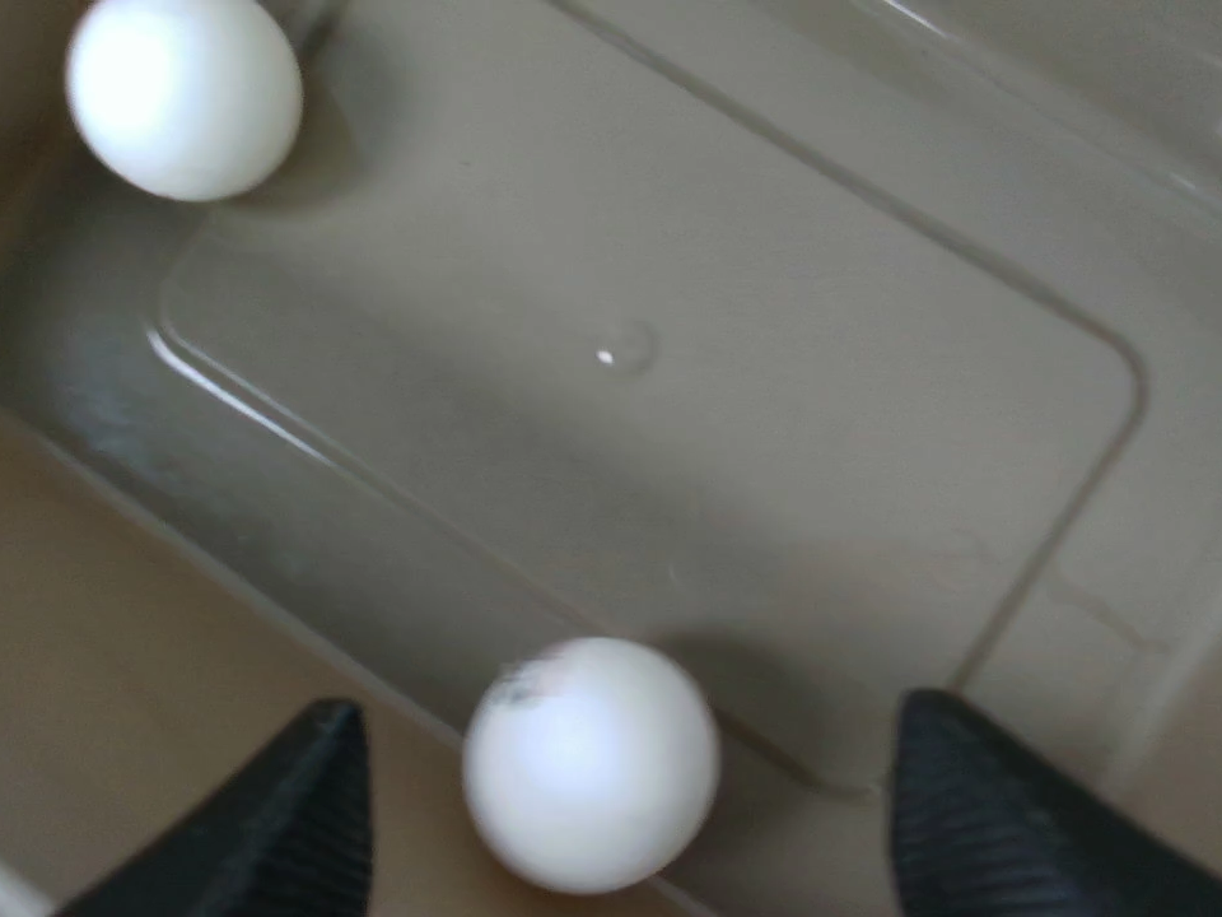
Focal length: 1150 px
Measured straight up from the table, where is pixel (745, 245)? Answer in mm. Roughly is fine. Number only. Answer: 0
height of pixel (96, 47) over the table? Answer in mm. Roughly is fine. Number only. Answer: 33
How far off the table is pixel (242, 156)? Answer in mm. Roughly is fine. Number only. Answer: 20
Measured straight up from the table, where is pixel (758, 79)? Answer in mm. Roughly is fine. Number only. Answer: 0
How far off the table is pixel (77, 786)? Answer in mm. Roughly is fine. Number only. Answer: 73
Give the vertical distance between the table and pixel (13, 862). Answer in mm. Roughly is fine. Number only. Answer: 86
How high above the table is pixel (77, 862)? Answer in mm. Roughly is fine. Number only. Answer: 83
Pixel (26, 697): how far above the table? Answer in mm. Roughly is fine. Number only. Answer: 64
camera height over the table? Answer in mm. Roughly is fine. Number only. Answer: 222
